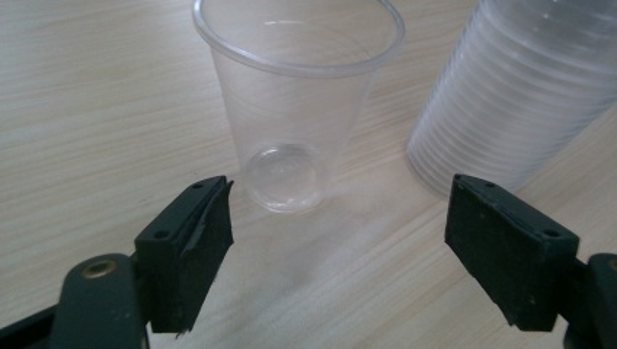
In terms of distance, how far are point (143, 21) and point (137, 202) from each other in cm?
17.7

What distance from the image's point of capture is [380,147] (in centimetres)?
20.2

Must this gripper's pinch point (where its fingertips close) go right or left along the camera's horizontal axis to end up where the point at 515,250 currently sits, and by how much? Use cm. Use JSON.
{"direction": "right", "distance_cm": 3.7}

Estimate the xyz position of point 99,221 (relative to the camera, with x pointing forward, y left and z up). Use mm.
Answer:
(149, 100, -22)

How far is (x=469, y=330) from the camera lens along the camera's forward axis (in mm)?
140

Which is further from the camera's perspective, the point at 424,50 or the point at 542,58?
the point at 424,50

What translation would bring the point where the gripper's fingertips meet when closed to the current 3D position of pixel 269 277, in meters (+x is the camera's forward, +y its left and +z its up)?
(0.030, 0.027, -0.039)

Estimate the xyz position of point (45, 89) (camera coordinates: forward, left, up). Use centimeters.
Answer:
(19.6, 16.5, 5.4)

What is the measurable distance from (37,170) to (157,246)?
5.82 inches

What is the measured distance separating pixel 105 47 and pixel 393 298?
0.836 feet

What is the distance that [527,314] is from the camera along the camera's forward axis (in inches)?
2.73

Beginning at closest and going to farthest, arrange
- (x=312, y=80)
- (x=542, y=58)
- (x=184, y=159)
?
(x=312, y=80) → (x=542, y=58) → (x=184, y=159)

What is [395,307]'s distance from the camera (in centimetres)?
14.3

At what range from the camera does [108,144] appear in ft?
0.580

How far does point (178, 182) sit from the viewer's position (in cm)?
16.8

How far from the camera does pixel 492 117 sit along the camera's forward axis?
0.140 metres

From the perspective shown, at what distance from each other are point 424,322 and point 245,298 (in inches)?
3.16

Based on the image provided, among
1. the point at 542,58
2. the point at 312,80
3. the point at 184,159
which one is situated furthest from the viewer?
the point at 184,159

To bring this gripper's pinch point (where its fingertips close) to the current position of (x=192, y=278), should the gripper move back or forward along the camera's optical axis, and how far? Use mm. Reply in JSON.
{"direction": "back", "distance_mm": 42}

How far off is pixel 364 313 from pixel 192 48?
219 mm

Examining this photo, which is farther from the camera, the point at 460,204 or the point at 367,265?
the point at 367,265

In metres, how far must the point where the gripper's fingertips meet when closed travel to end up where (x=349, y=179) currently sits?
0.072

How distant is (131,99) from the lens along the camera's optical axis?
0.200m

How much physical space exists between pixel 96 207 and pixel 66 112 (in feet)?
0.246

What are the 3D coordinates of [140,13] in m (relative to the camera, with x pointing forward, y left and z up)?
(0.261, 0.140, 0.134)

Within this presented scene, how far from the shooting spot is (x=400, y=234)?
0.166m

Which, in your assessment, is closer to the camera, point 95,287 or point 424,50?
point 95,287
